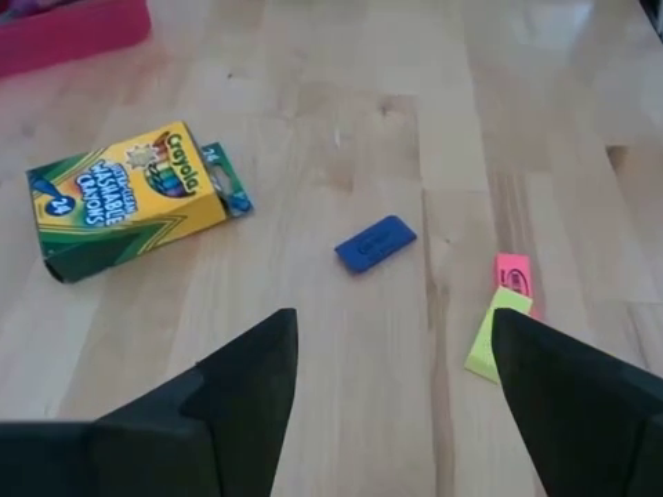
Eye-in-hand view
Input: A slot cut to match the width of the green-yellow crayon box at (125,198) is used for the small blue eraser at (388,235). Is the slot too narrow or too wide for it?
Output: Too wide.
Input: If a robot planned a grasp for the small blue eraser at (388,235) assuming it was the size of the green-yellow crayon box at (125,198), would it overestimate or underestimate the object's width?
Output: Overestimate.
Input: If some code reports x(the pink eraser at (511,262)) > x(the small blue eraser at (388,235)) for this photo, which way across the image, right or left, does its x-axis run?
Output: Right.
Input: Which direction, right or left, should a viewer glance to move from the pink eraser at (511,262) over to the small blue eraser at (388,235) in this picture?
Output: Left.
